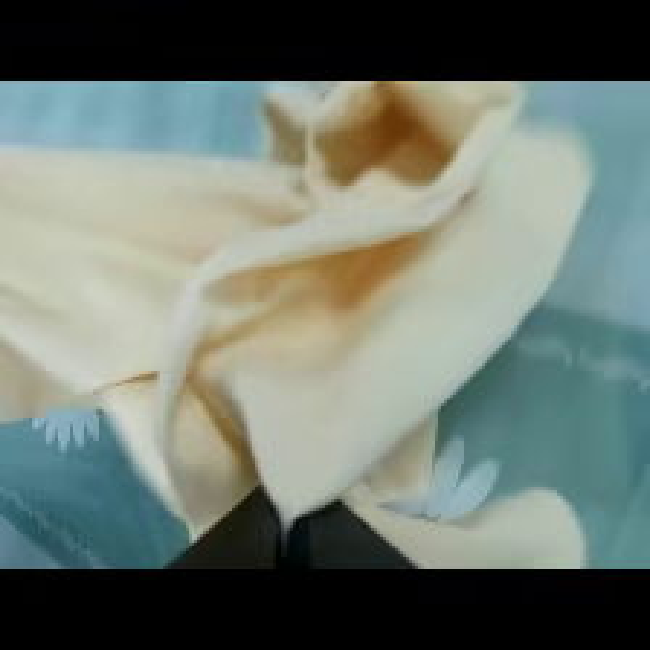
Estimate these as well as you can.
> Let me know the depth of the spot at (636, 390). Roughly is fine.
Around 30 centimetres.
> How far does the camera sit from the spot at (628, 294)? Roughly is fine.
Around 30 centimetres.
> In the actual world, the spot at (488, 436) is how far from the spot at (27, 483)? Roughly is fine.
Somewhere around 38 centimetres.
